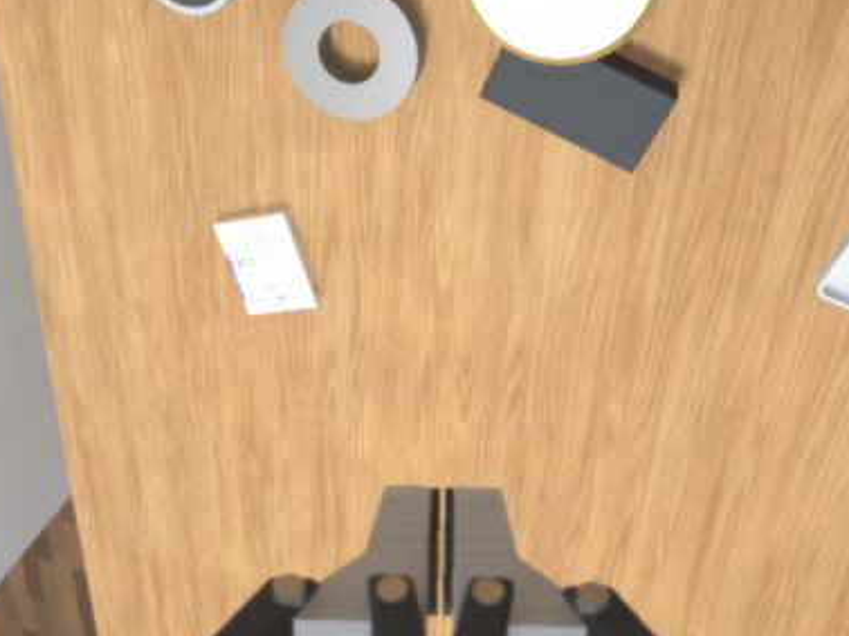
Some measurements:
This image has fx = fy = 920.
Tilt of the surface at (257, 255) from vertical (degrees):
90°
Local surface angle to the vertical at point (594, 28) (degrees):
90°
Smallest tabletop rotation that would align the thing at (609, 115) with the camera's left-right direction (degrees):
23°
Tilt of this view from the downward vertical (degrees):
36°
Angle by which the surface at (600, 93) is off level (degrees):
0°
